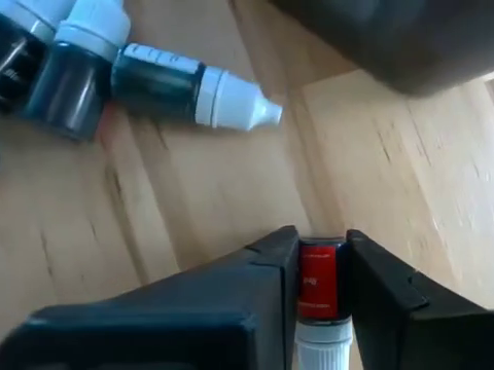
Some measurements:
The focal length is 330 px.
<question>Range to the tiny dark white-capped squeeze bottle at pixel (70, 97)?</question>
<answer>roughly 9 centimeters</answer>
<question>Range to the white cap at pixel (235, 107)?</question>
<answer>roughly 10 centimeters</answer>
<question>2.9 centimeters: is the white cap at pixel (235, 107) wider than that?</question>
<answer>no</answer>
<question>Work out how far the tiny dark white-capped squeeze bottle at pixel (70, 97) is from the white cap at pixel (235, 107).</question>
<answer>roughly 4 centimeters</answer>
